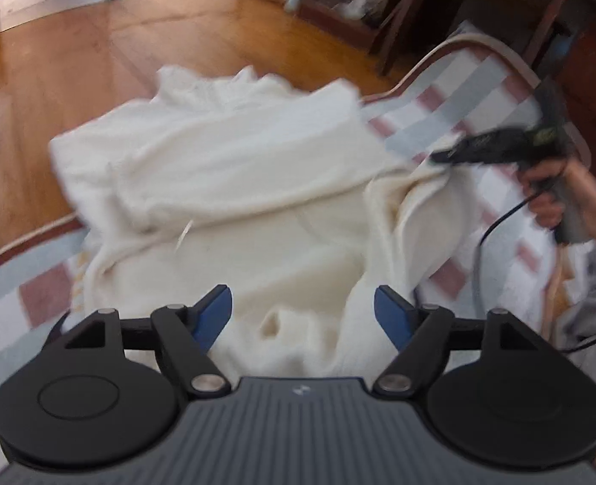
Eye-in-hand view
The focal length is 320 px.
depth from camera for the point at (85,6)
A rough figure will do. It's 0.69 m away.
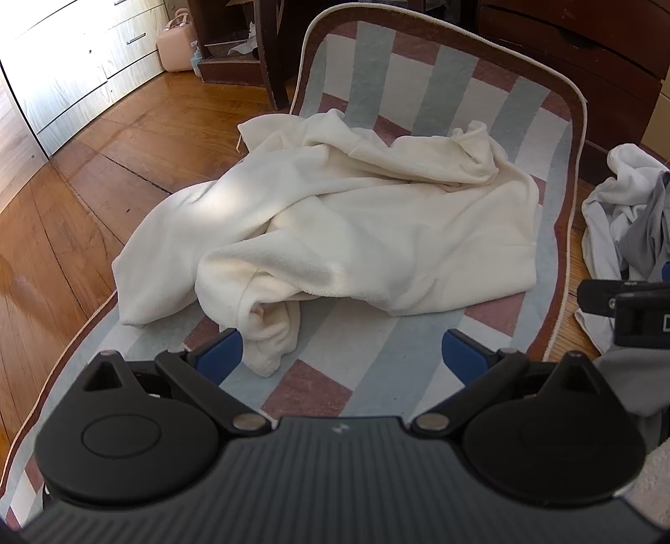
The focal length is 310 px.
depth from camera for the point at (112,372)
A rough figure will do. It's 0.08 m away.
